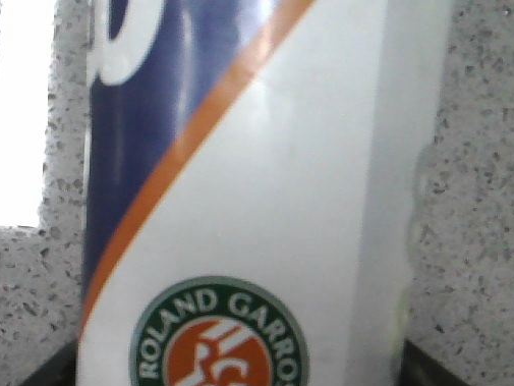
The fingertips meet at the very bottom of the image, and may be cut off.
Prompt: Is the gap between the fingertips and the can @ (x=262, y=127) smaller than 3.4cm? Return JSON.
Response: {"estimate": false}

